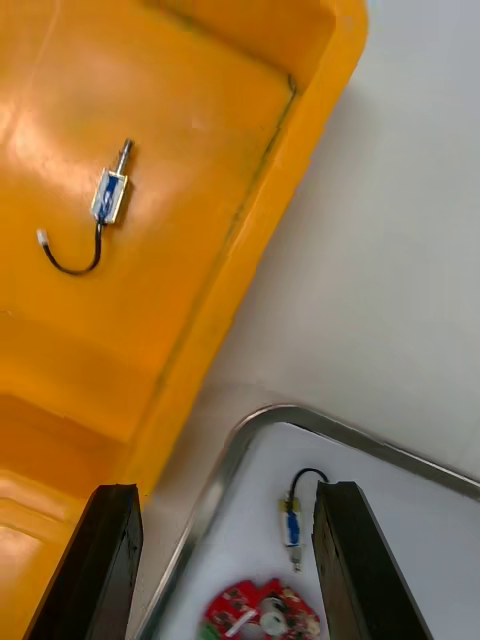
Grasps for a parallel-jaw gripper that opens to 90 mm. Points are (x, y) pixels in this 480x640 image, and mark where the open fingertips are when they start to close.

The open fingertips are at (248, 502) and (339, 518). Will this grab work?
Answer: Yes

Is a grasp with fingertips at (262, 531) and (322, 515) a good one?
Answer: Yes

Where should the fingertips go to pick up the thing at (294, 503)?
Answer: [[266, 530], [318, 524]]

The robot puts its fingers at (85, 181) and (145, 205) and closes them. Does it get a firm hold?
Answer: Yes

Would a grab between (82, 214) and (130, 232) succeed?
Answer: Yes

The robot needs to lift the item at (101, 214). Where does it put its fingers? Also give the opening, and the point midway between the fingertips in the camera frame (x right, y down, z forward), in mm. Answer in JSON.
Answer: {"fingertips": [[77, 218], [133, 236]], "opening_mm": 37, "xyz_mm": [-80, -53, 252]}

